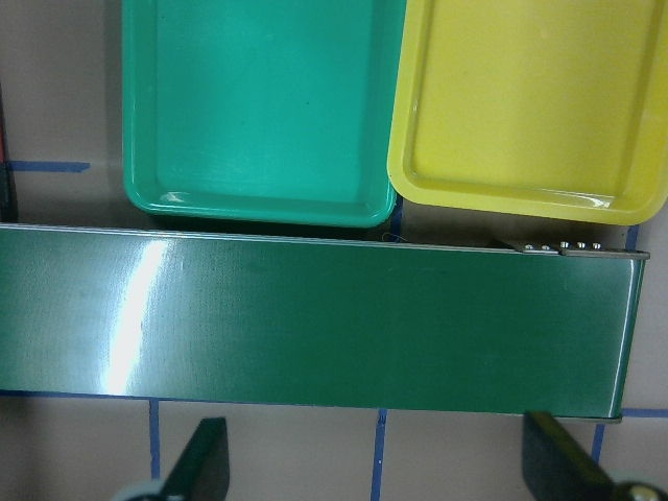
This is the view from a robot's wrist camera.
Please report the distance between the lens and the point at 238,480. I need it in centimetres. Just the number. 53.3
Please report the distance between the lens and the point at 183,291. I need it in centimetres. Just the number. 41.9
Please report the distance between the lens and the point at 447,364. I need it in centimetres. Just the number. 43.2
